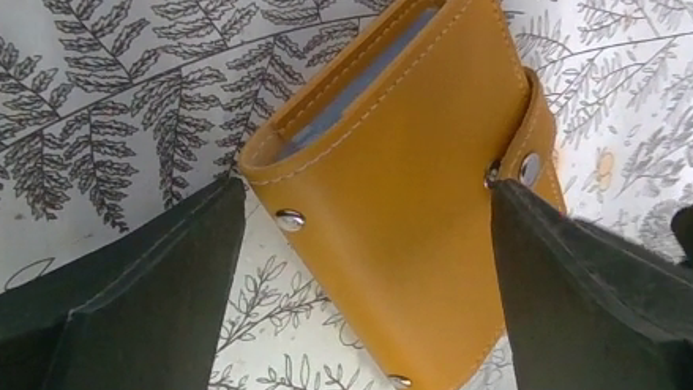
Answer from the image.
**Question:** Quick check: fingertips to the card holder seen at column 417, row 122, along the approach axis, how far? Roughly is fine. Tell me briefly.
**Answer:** The card holder seen at column 417, row 122 is 2 centimetres ahead.

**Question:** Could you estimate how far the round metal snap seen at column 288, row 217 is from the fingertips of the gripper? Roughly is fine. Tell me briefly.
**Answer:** Something like 2 centimetres.

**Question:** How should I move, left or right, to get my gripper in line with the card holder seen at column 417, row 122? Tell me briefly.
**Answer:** Hmm, right.

